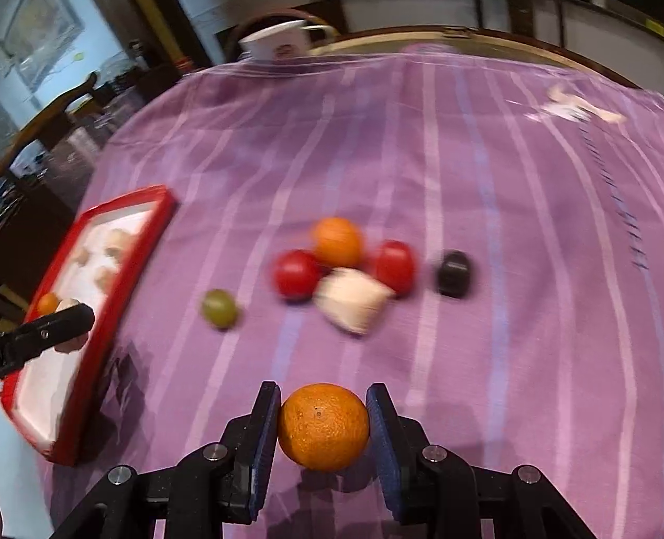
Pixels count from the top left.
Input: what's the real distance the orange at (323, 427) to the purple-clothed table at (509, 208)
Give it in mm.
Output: 200 mm
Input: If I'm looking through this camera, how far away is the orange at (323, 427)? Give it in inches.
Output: 3.9 in
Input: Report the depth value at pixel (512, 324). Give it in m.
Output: 0.160 m
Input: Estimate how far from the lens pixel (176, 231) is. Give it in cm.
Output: 29.6 cm
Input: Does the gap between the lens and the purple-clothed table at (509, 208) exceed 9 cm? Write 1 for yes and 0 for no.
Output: 1
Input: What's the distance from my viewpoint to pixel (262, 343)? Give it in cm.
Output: 19.7 cm
